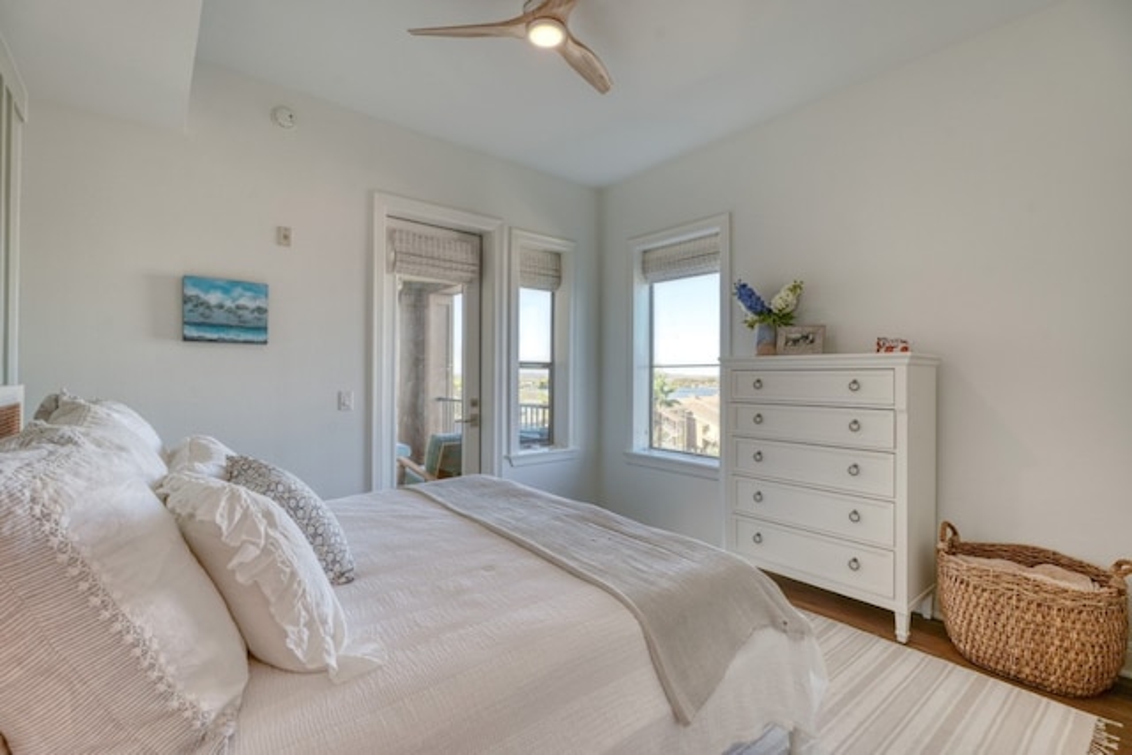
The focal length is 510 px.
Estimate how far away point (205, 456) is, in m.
1.552
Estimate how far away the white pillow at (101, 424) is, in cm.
143.6
